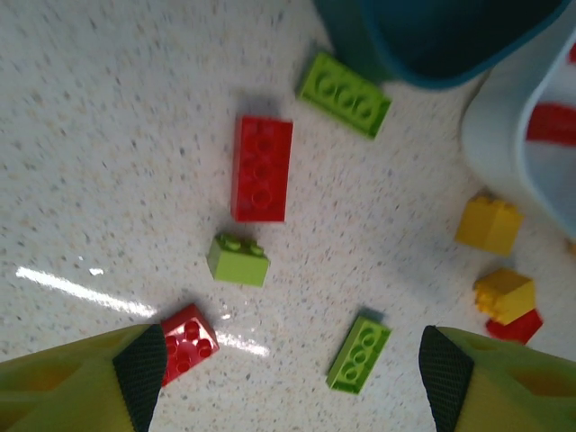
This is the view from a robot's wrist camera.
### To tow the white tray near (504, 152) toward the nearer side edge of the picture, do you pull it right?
yes

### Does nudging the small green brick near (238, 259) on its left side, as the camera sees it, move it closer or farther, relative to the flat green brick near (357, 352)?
closer

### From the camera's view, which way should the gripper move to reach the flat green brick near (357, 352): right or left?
right

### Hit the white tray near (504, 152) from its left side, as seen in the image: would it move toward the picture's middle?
no

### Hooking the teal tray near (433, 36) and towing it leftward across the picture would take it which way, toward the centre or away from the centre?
toward the centre

